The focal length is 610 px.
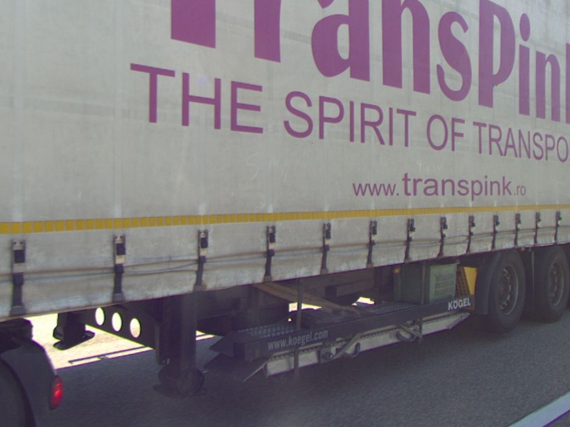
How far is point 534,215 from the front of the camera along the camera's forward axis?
6.90 meters

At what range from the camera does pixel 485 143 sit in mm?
6013

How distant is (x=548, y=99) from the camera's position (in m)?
7.20

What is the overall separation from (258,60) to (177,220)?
115 centimetres

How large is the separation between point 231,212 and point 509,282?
163 inches

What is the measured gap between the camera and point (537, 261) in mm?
7312

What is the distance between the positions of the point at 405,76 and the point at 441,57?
600 millimetres

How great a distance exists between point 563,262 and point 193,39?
605cm

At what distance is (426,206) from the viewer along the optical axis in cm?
528

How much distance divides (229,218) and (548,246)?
5284mm

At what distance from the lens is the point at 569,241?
8.28m

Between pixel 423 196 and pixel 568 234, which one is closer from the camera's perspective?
pixel 423 196

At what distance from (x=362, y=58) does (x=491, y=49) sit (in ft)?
7.19

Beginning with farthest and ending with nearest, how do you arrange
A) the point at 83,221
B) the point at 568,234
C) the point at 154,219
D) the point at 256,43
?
the point at 568,234, the point at 256,43, the point at 154,219, the point at 83,221

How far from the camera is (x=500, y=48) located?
6.27 metres

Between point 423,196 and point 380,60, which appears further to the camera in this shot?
point 423,196

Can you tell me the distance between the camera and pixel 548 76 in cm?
720

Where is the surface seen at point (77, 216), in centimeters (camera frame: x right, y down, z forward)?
(-99, 2, 280)

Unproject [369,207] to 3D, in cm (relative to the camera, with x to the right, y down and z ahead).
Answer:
(61, -5, 466)

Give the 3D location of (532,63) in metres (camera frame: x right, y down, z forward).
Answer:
(2.60, -1.55, 6.82)

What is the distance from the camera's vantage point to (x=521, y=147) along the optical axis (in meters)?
6.68

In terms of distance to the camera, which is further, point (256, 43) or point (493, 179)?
point (493, 179)

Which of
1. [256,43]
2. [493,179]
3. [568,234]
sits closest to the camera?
[256,43]
